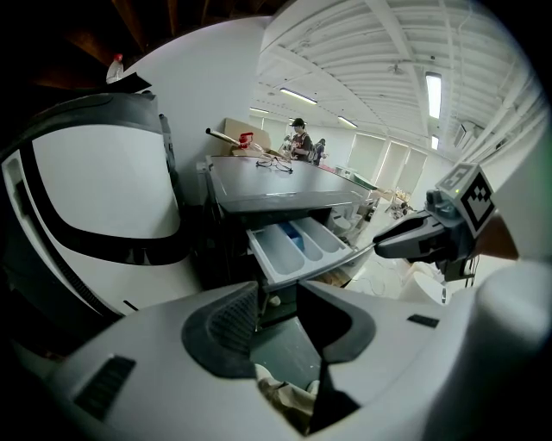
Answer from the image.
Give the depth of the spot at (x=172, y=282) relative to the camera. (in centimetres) approx. 30.8 centimetres
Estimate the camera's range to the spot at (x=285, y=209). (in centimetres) approx. 20.9 centimetres
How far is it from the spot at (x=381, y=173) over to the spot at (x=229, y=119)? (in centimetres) approx. 642.5 centimetres
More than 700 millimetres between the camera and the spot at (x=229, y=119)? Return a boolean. true
